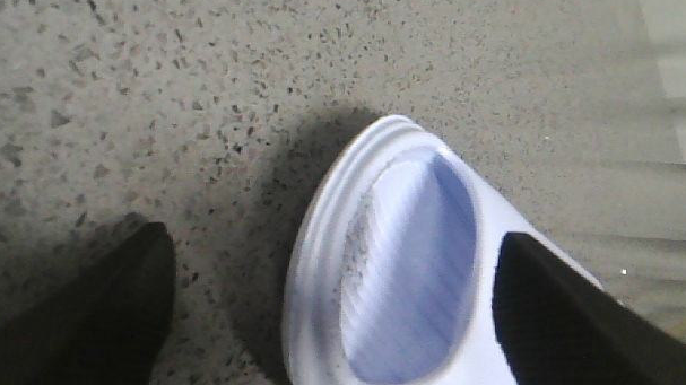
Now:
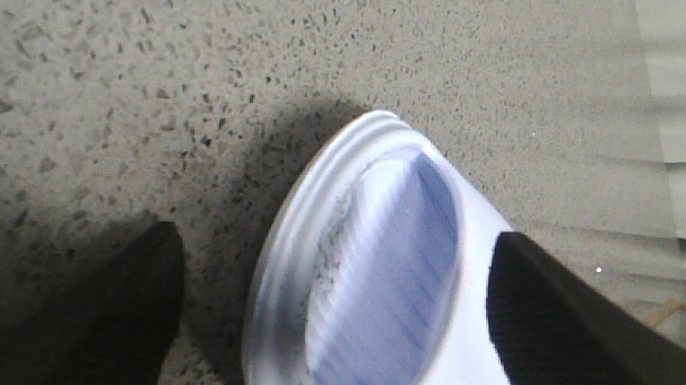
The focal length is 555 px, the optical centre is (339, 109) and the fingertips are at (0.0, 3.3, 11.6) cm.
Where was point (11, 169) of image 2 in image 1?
[71, 175]
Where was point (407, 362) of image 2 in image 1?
[434, 353]
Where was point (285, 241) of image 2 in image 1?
[315, 235]
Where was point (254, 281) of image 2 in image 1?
[289, 276]
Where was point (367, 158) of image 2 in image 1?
[386, 157]
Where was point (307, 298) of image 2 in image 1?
[339, 287]
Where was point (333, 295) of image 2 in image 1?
[362, 288]
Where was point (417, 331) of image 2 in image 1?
[443, 325]
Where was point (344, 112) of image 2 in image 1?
[361, 119]
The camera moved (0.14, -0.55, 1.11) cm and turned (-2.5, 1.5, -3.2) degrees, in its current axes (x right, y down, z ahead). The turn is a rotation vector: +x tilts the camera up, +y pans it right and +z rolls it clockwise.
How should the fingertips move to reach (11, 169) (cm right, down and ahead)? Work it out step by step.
Same point in image 1: (71, 175)
Lens distortion: small
With the camera's turn undone = (71, 175) rotated by (2.5, -1.5, 3.2) degrees = (51, 136)
Shift in x = 51 − 11 = 40 px
Pixels from centre = 51 − 339 = -288 px
Depth = (focal length × move right − pixels from centre × move ahead) / shift = (555 × 0.14 − (-288) × 1.11) / 40 = (77.7 − (-319.68)) / 40 = 397.38 / 40 = 9.9 cm
Right of the camera = (x − centre x) × depth / focal length = (11 − 339) × 9.9 / 555 = -5.9 cm
Down from the camera = (y − centre y) × depth / focal length = (169 − 109) × 9.9 / 555 = 1.1 cm
From the fingertips = (right, down, depth) − fingertips = (-5.9, 1.1, 9.9) − (0.0, 3.3, 11.6) = (-5.9, -2.2, -1.7) cm
Between the fingers? no
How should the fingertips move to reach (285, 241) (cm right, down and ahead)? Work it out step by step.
Same point in image 1: (315, 235)
Lens distortion: small
With the camera's turn undone = (315, 235) rotated by (2.5, -1.5, 3.2) degrees = (294, 208)
Shift in y = 208 − 241 = -33 px
Pixels from centre = 208 − 109 = 99 px
Depth = (focal length × move down − pixels from centre × move ahead) / shift = (555 × (-0.55) − 99 × 1.11) / (-33) = (-305.25 − 109.89) / (-33) = -415.14 / (-33) = 12.6 cm
Right of the camera = (x − centre x) × depth / focal length = (285 − 339) × 12.6 / 555 = -1.2 cm
Down from the camera = (y − centre y) × depth / focal length = (241 − 109) × 12.6 / 555 = 3.0 cm
From the fingertips = (right, down, depth) − fingertips = (-1.2, 3.0, 12.6) − (0.0, 3.3, 11.6) = (-1.2, -0.3, 1.0) cm
Between the fingers? maybe
